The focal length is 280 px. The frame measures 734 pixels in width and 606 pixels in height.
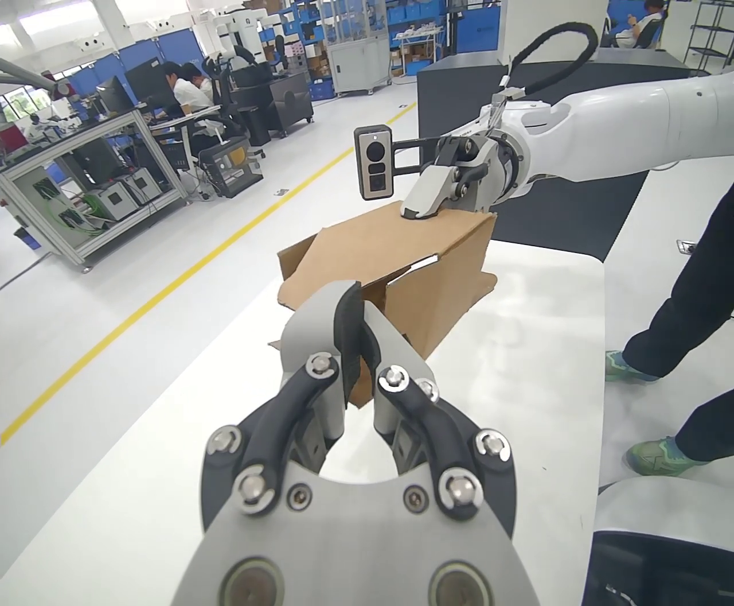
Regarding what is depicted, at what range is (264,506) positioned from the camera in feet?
0.20

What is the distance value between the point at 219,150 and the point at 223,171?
0.19 meters

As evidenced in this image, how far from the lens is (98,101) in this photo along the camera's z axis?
7.443 ft

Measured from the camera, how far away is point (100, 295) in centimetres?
192.0

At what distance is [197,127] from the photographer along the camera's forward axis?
2605 mm

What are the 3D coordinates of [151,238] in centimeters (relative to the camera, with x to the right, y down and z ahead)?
(-185.5, -60.6, 238.9)

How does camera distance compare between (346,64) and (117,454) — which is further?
(346,64)

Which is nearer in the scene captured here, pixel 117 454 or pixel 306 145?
pixel 117 454

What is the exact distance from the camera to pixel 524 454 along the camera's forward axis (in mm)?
305

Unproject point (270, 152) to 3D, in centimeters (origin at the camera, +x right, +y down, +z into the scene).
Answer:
(-113.0, -198.9, 350.4)

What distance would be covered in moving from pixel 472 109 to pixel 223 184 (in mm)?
2478

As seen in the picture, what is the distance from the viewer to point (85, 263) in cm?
221.0

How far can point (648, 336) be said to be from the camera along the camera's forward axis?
817 mm

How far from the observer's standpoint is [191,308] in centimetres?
163.0

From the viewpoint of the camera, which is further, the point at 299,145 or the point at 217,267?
the point at 299,145

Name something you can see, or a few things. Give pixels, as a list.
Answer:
- carton [413, 259]

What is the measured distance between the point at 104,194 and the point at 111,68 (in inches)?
201.59

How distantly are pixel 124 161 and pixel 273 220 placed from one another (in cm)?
236.5
